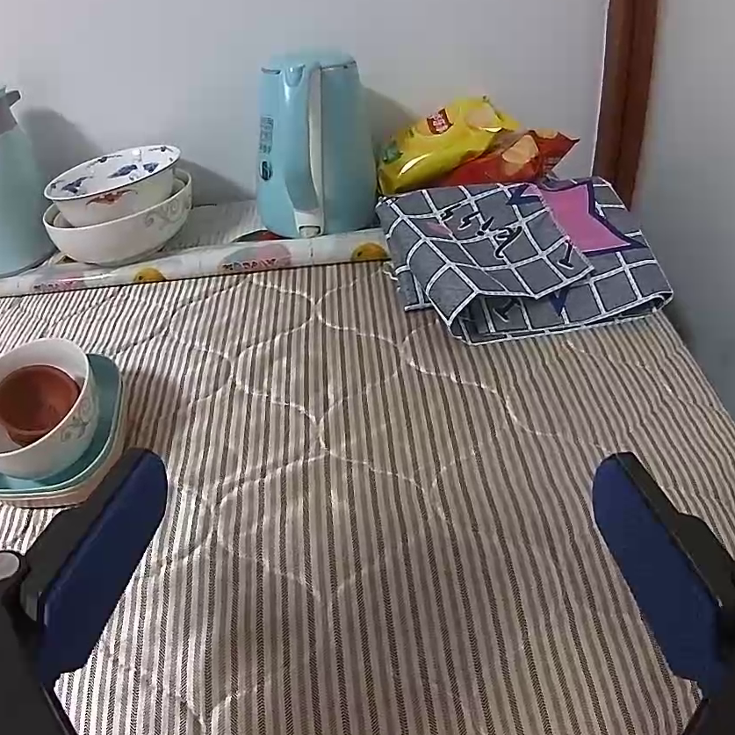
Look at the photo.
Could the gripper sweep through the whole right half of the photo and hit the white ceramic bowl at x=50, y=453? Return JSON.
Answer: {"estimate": "no"}
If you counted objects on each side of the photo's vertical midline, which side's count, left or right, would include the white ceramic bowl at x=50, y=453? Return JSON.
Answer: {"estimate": "left"}
